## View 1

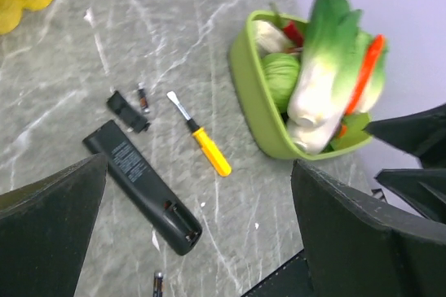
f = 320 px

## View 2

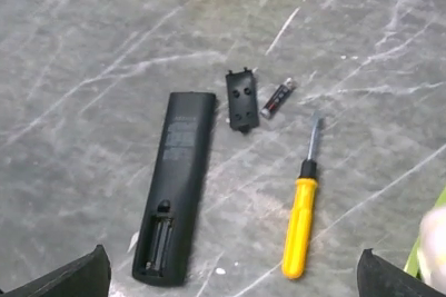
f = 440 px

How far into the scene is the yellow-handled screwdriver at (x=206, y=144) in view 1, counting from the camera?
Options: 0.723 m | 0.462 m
0.462 m
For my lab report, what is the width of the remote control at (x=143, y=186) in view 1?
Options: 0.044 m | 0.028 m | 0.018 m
0.044 m
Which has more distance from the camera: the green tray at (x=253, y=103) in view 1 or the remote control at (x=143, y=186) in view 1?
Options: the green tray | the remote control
the green tray
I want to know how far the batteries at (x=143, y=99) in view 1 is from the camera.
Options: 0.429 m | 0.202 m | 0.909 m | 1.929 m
0.429 m
